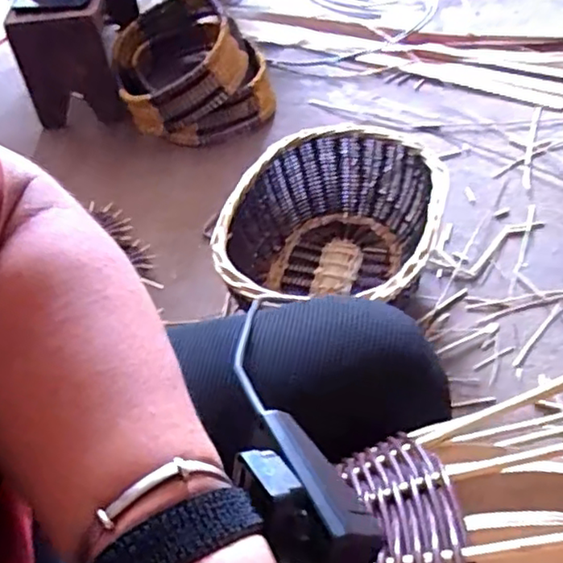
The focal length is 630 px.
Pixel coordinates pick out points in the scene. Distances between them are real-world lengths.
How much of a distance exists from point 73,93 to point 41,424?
4.535 ft

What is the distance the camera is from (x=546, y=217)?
3.841 ft

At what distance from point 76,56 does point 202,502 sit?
1365 mm

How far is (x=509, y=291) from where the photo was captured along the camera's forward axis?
1.056 meters

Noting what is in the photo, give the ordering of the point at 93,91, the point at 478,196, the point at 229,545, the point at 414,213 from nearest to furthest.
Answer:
the point at 229,545, the point at 414,213, the point at 478,196, the point at 93,91

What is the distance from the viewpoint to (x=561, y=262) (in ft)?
3.627

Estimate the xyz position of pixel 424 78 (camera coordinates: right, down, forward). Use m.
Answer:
(0.335, -0.478, 1.509)

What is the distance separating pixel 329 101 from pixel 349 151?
37.9 cm

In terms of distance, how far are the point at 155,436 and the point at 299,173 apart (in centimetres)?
95.3

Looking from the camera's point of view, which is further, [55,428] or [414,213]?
[414,213]

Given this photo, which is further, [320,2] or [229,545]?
[320,2]

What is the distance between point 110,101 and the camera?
143.5cm

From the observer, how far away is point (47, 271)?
262 millimetres

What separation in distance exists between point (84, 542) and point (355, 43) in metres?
1.538

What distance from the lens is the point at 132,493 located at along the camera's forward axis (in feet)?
0.739

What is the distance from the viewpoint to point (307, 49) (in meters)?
1.614

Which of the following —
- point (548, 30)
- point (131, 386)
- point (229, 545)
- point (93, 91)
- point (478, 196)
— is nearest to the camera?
point (229, 545)

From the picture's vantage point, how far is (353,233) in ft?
3.820

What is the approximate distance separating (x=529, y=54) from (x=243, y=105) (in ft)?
2.245

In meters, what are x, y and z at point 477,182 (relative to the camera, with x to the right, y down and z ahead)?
(0.382, -0.195, 1.267)

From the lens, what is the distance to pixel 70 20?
4.300 feet

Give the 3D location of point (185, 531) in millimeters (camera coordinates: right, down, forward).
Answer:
(-33, 86, 217)

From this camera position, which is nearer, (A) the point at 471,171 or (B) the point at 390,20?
(A) the point at 471,171
